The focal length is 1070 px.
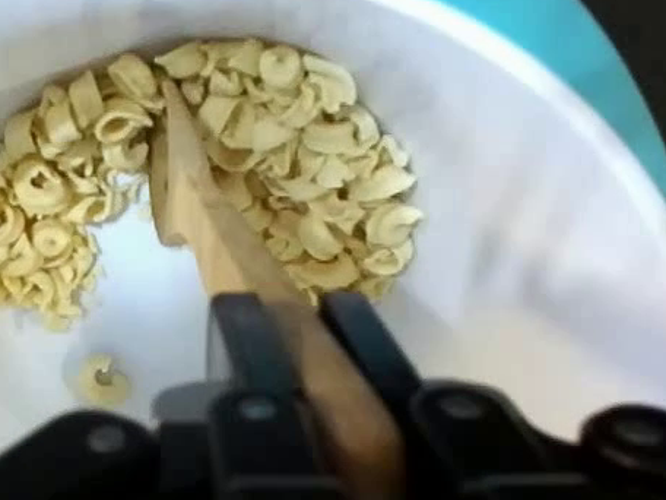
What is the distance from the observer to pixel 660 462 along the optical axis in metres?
0.125

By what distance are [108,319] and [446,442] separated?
1.066 ft

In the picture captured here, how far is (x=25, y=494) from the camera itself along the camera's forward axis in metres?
0.106

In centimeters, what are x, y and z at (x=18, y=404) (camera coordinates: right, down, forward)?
(-12.8, 6.3, 42.4)

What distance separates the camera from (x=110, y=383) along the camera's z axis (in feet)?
1.450

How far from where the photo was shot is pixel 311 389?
0.144 m

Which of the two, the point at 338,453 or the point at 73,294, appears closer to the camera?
the point at 338,453

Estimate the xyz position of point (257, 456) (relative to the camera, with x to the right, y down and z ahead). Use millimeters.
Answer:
(-8, 23, 118)

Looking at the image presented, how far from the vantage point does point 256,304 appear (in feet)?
0.535

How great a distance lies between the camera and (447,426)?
5.12 inches

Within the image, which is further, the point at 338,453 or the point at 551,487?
the point at 338,453

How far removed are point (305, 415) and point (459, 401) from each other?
0.019 metres

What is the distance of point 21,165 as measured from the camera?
0.367 m

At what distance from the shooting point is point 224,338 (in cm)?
15.5

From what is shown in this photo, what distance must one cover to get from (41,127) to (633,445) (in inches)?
10.58

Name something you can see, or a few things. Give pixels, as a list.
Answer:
- wooden spoon (243, 247)

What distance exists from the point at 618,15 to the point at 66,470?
0.345 meters
